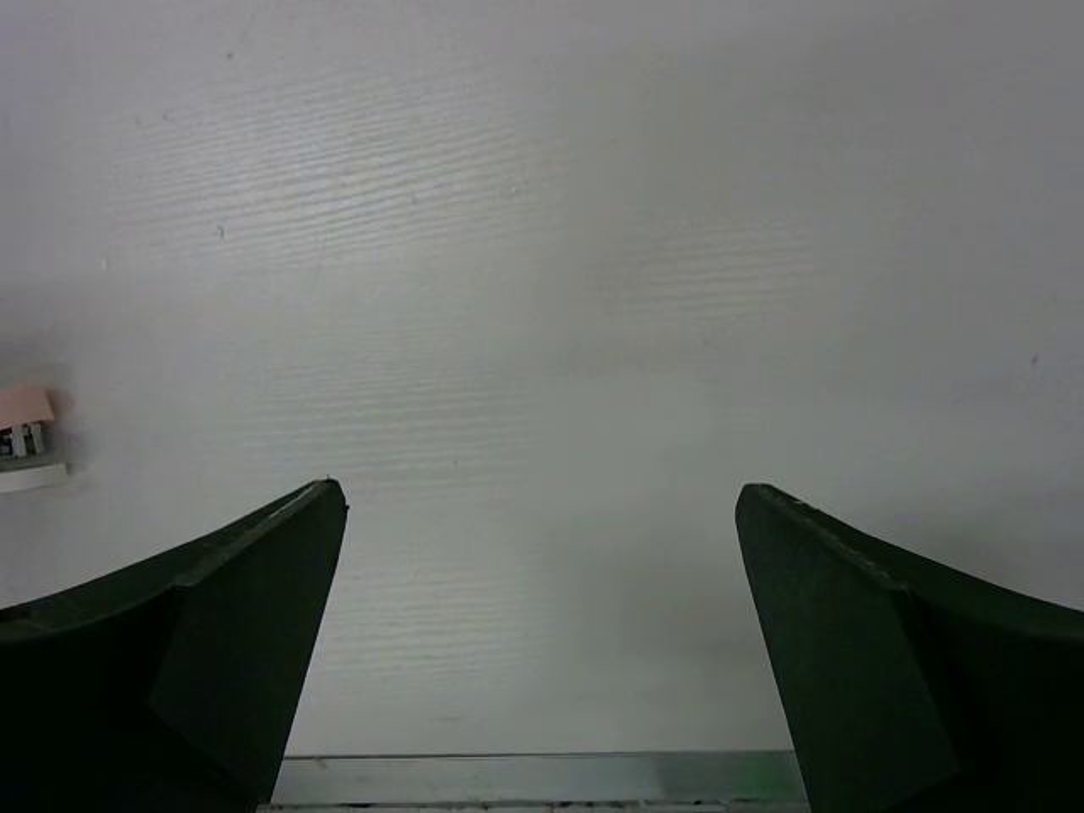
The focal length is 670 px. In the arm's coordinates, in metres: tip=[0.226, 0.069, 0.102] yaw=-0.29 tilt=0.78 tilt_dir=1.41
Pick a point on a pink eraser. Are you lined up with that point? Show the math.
Pink eraser: at (27, 410)
Going straight down, the gripper lands at: (575, 435)
Offset right in the picture: about -0.218 m
Offset up in the picture: about 0.009 m
Picture right, in the arm's axes = (cos(yaw), sin(yaw)) = (cos(-0.29), sin(-0.29)) = (0.958, -0.286)
Picture up, in the arm's axes = (-sin(yaw), cos(yaw)) = (0.286, 0.958)
Move = offset right * picture right + offset up * picture up = -0.218 * (0.958, -0.286) + 0.009 * (0.286, 0.958) = (-0.206, 0.071) m
Goal = tip + move = (0.226, 0.069) + (-0.206, 0.071) = (0.020, 0.140) m
Length of the move = sqrt((-0.206)^2 + 0.071^2) = 0.218 m
Lined up (within 0.02 m)? 0.218 >= 0.02, so no
